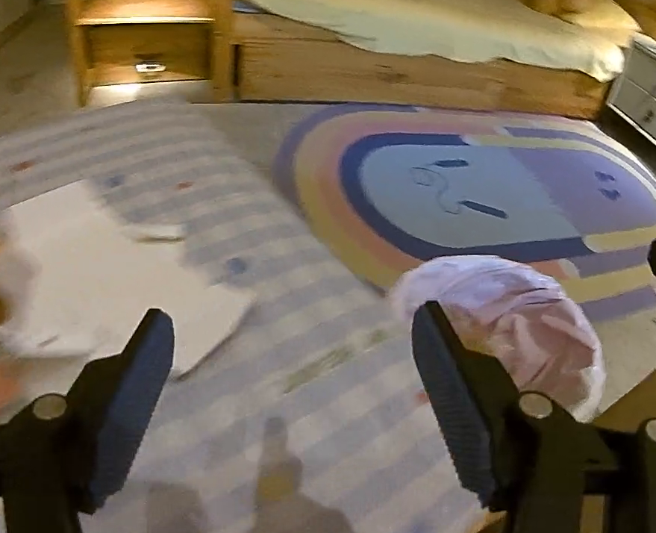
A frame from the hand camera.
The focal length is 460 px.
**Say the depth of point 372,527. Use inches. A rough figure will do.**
Maybe 8in.

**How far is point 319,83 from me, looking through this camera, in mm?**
Close to 1331mm.

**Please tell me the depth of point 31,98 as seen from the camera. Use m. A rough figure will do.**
Maybe 1.22m.

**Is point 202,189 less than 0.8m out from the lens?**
Yes.

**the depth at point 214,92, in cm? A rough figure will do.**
Looks like 130cm.

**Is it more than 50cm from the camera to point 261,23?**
Yes.

